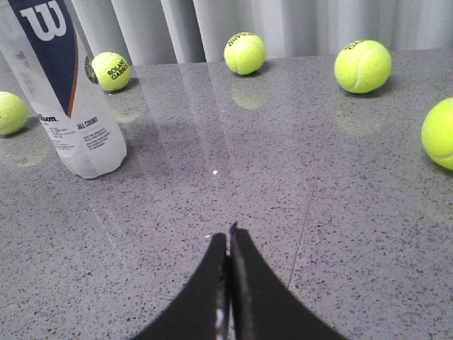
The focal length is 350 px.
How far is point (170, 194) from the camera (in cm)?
36.4
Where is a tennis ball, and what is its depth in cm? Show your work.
Pixel: (364, 61)
Edge pixels: (363, 40), (363, 93)
Span in the image = 93 - 40 = 53 px
Physical span ≈ 6.3 cm
Depth = focal length · physical span / span in the image = 350 · 6.3 / 53 = 41.6 cm
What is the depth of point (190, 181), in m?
0.376
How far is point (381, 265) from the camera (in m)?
0.252
